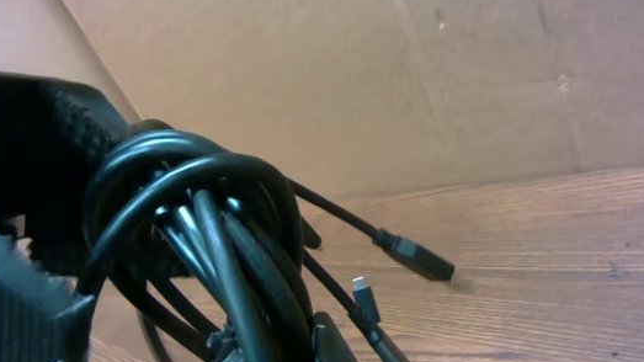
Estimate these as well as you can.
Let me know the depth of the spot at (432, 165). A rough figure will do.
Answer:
The spot at (432, 165) has a depth from the camera of 586 millimetres.
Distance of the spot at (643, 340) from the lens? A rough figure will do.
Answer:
The camera sees the spot at (643, 340) at a depth of 308 millimetres.
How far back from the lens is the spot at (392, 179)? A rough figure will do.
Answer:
The spot at (392, 179) has a depth from the camera of 639 millimetres.
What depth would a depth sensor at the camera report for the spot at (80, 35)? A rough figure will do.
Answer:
Along the camera's viewing axis, the spot at (80, 35) is 890 millimetres out.
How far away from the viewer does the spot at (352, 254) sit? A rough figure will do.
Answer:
Looking through the camera, the spot at (352, 254) is about 563 millimetres away.
